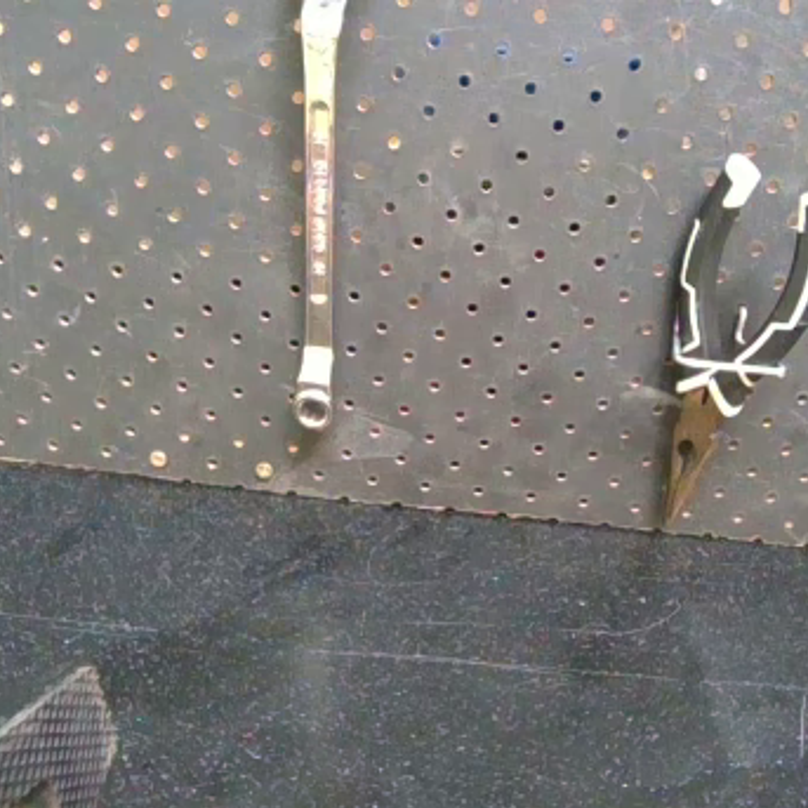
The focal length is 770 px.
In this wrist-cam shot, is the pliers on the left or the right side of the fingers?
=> right
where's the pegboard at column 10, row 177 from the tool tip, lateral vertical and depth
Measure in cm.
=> 20 to the left, 3 up and 25 forward
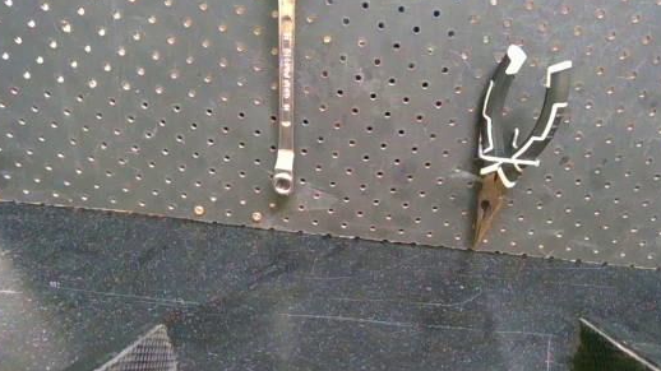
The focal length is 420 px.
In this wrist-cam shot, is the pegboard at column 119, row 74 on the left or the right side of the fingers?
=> left
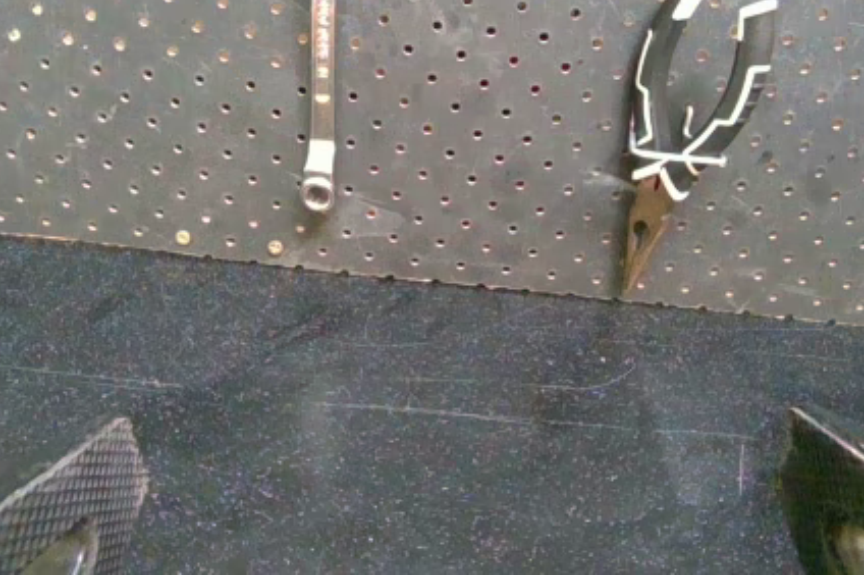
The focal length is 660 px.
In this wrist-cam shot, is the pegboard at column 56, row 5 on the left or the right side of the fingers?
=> left
